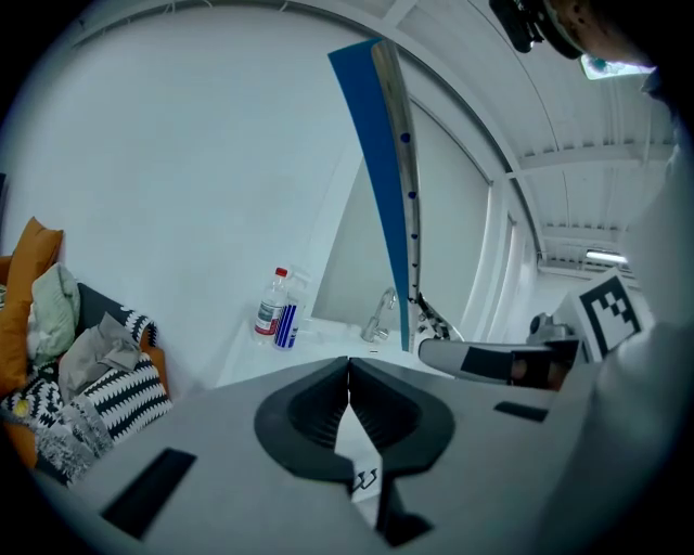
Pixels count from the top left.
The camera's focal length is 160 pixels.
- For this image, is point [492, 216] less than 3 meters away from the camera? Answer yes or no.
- yes
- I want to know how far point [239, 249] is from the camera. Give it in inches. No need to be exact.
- The depth is 21 inches.
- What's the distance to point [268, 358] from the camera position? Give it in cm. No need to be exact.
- Looks like 38 centimeters.
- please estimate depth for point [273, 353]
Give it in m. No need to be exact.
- Depth: 0.41 meters.
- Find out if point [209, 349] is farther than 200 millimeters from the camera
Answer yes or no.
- yes
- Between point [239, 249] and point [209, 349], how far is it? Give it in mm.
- Best guess: 424 millimeters.
